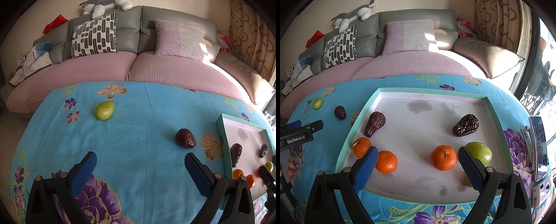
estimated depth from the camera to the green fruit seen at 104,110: 22 centimeters.
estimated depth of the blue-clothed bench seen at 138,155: 18 centimeters.
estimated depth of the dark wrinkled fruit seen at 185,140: 18 centimeters.
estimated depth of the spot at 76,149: 18 centimeters.
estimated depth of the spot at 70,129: 21 centimeters.
